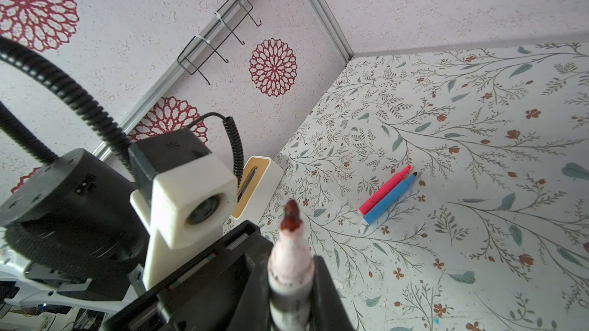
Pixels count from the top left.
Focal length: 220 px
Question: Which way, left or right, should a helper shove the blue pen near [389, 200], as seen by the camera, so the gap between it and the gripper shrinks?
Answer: left

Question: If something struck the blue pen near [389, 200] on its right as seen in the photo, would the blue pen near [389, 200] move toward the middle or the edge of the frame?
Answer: the middle

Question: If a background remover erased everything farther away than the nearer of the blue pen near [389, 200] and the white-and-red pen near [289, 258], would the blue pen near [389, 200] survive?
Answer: no

